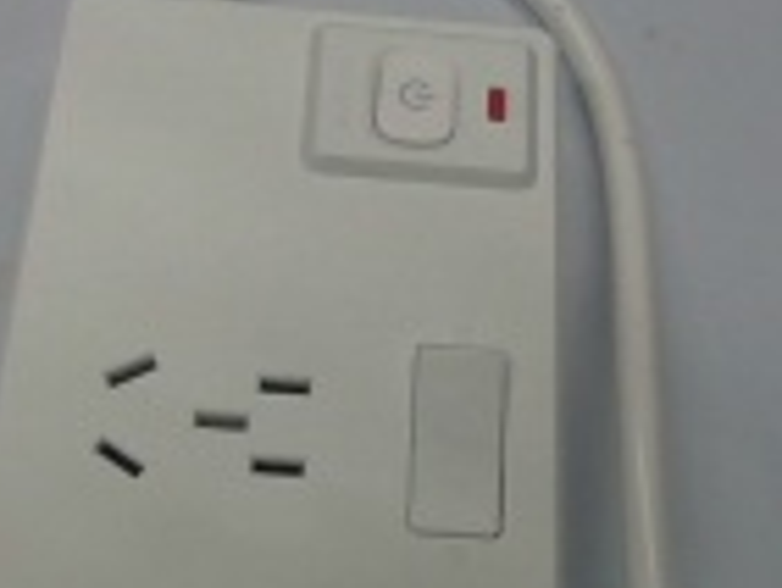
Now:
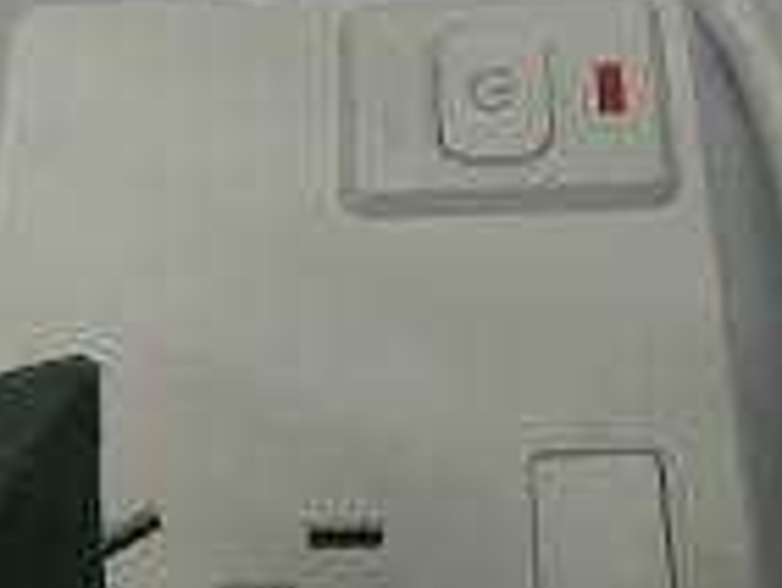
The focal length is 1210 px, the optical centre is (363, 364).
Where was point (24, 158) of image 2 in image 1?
[73, 101]
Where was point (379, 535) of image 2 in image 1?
[307, 388]
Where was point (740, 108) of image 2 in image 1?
[590, 132]
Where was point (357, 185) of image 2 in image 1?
[314, 150]
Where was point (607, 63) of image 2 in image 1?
[496, 87]
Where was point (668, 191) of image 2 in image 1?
[528, 180]
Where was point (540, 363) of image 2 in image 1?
[429, 286]
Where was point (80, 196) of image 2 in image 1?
[113, 134]
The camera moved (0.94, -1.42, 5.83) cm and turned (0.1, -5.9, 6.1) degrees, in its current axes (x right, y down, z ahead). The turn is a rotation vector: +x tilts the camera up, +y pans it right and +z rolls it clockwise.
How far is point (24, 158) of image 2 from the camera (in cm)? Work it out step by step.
Same point in image 1: (73, 101)
Lens distortion: small
Corrected for the turn = (73, 101) rotated by (-0.1, 5.9, -6.1) degrees = (176, 134)
Parallax in x = 176 - 24 = 152 px
Pixels from centre = 176 - 363 = -187 px
Depth = (focal length * move right - pixels from centre * move ahead) / parallax = (1210 * 0.94 - (-187) * 5.83) / 152 = (1137.4 - (-1090.21)) / 152 = 2227.61 / 152 = 14.7 cm
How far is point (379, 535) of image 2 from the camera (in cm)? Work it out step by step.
Same point in image 1: (307, 388)
Lens distortion: small
Corrected for the turn = (307, 388) rotated by (-0.1, 5.9, -6.1) degrees = (434, 389)
Parallax in y = 389 - 535 = -146 px
Pixels from centre = 389 - 364 = 25 px
Depth = (focal length * move down - pixels from centre * move ahead) / parallax = (1210 * (-1.42) - 25 * 5.83) / (-146) = (-1718.2 - 145.75) / (-146) = -1863.95 / (-146) = 12.8 cm
